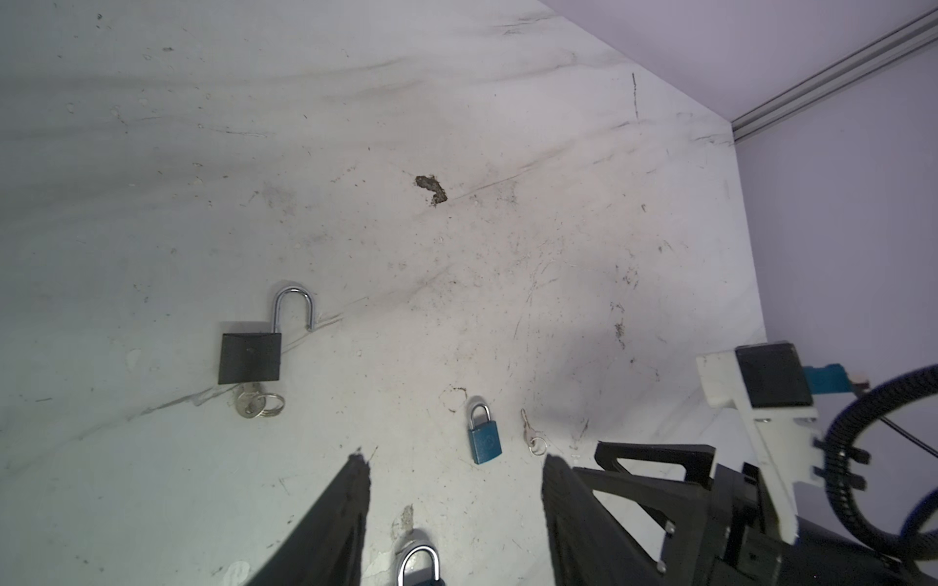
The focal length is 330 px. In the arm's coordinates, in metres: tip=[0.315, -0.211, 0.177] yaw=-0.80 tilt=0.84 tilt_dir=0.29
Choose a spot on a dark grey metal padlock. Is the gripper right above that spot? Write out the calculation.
Dark grey metal padlock: pixel (249, 363)
Where the gripper would land: (352, 423)
Offset right in the image ≈ -0.065 m
Offset up in the image ≈ 0.037 m
Image right, in the arm's axes = (cos(yaw), sin(yaw)) = (cos(-0.80), sin(-0.80)) = (0.697, -0.717)
Image up, in the arm's axes = (-sin(yaw), cos(yaw)) = (0.717, 0.697)
Move = offset right × image right + offset up × image up = -0.065 × (0.697, -0.717) + 0.037 × (0.717, 0.697) = (-0.019, 0.072) m
Target = tip + move = (0.315, -0.211) + (-0.019, 0.072) = (0.296, -0.139) m
Length of the move = √((-0.019)² + 0.072²) = 0.074 m
Lined up (within 0.02 m)? 0.074 ≥ 0.02, so no
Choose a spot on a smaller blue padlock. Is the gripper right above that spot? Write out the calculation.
Smaller blue padlock: pixel (483, 434)
Where the gripper would land: (352, 423)
Offset right in the image ≈ 0.101 m
Offset up in the image ≈ -0.013 m
Image right, in the arm's axes = (cos(yaw), sin(yaw)) = (cos(-0.80), sin(-0.80)) = (0.697, -0.717)
Image up, in the arm's axes = (-sin(yaw), cos(yaw)) = (0.717, 0.697)
Move = offset right × image right + offset up × image up = 0.101 × (0.697, -0.717) + (-0.013) × (0.717, 0.697) = (0.061, -0.081) m
Target = tip + move = (0.315, -0.211) + (0.061, -0.081) = (0.376, -0.292) m
Length of the move = √(0.061² + (-0.081)²) = 0.101 m
Lined up (within 0.02 m)? 0.101 ≥ 0.02, so no
